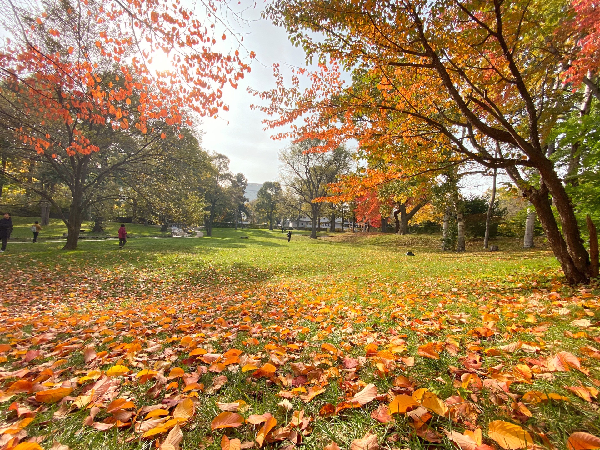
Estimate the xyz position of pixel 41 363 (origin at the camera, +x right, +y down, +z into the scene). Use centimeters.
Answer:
(-237, 127, 207)

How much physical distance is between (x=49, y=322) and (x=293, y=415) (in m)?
4.40

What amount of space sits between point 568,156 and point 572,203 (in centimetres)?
284

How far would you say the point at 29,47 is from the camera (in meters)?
4.70

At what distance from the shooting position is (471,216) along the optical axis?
2062cm

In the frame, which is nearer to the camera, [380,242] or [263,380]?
[263,380]

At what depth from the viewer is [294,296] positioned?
5.04m

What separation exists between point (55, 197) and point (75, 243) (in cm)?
1346

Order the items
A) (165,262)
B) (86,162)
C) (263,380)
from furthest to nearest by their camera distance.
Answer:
(86,162) > (165,262) > (263,380)

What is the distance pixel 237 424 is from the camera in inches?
46.8

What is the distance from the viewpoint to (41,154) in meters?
10.8

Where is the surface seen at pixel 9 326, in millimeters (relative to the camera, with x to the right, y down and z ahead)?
(-4209, 1474, 3285)

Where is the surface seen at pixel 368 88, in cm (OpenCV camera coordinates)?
(144, -286, 475)

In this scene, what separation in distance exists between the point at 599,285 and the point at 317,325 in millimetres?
4361

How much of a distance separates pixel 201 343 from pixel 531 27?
764cm

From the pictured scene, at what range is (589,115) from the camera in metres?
3.96

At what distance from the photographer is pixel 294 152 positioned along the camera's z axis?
30500 millimetres

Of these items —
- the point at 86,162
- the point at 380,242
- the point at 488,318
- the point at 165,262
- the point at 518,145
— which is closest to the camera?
the point at 488,318

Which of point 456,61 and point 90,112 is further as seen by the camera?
point 90,112

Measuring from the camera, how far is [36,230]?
15.3m

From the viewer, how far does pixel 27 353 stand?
2.19 metres

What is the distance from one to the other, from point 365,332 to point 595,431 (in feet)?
5.39
